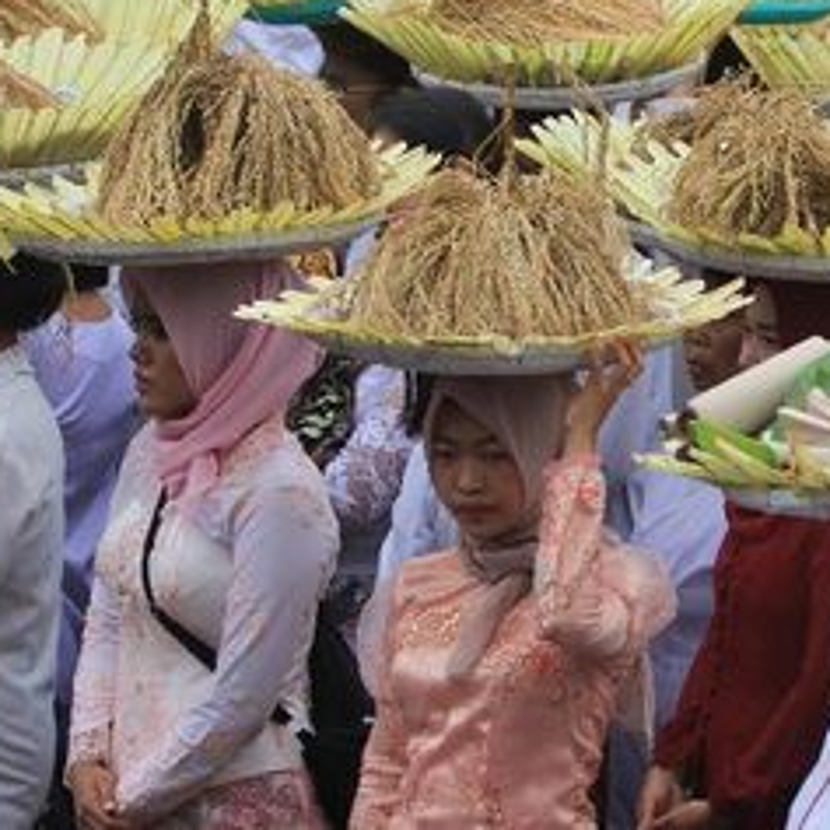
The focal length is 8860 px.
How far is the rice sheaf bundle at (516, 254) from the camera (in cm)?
1156.2
